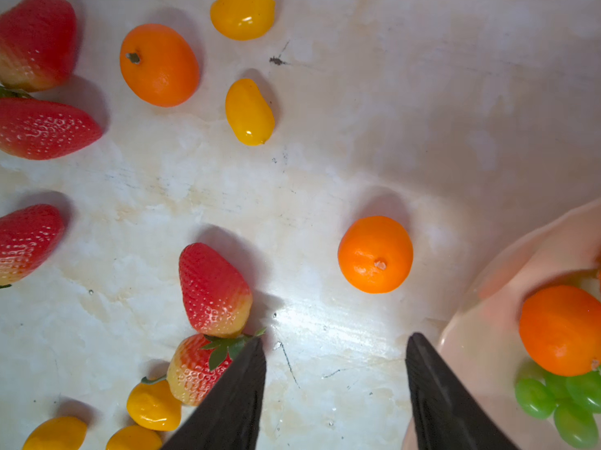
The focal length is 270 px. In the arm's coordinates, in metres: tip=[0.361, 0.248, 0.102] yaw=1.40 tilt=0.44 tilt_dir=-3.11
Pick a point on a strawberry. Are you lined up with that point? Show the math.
Strawberry: pixel (18, 242)
Going straight down, the gripper lands at: (349, 288)
Gap right in the image ≈ -0.216 m
Gap up in the image ≈ 0.021 m
Image right, in the arm's axes = (cos(yaw), sin(yaw)) = (cos(1.40), sin(1.40)) = (0.170, 0.985)
Image up, in the arm's axes = (-sin(yaw), cos(yaw)) = (-0.985, 0.170)
Move = gap right × image right + gap up × image up = -0.216 × (0.170, 0.985) + 0.021 × (-0.985, 0.170) = (-0.057, -0.209) m
Target = tip + move = (0.361, 0.248) + (-0.057, -0.209) = (0.304, 0.039) m
Length of the move = √((-0.057)² + (-0.209)²) = 0.217 m
Lined up (within 0.02 m)? 0.217 ≥ 0.02, so no
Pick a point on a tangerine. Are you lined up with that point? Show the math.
Tangerine: pixel (375, 249)
Going straight down, the gripper lands at: (349, 288)
Gap right in the image ≈ 0.015 m
Gap up in the image ≈ 0.022 m
Image right, in the arm's axes = (cos(yaw), sin(yaw)) = (cos(1.40), sin(1.40)) = (0.170, 0.985)
Image up, in the arm's axes = (-sin(yaw), cos(yaw)) = (-0.985, 0.170)
Move = gap right × image right + gap up × image up = 0.015 × (0.170, 0.985) + 0.022 × (-0.985, 0.170) = (-0.019, 0.019) m
Target = tip + move = (0.361, 0.248) + (-0.019, 0.019) = (0.342, 0.267) m
Length of the move = √((-0.019)² + 0.019²) = 0.027 m
Lined up (within 0.02 m)? 0.027 ≥ 0.02, so no
